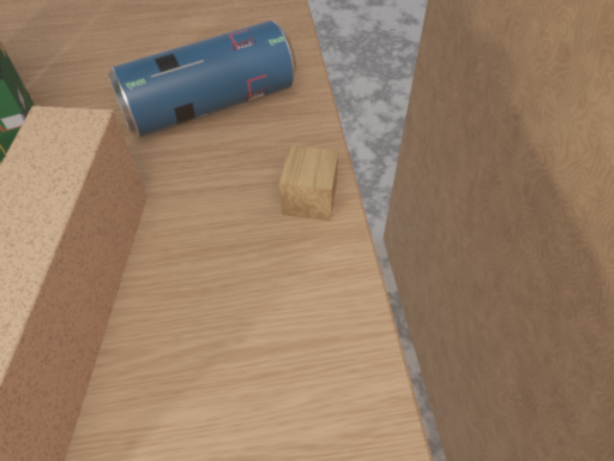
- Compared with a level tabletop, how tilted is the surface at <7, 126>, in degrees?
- 90 deg
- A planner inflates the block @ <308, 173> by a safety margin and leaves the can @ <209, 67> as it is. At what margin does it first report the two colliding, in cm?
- 7 cm
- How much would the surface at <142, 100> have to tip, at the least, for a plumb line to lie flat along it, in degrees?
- 36 deg
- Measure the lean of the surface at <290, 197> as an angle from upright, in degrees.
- 0 deg
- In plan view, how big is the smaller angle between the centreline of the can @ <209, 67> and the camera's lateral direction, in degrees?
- 26 deg
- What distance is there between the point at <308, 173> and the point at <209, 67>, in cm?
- 12 cm
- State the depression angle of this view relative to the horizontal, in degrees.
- 54 deg
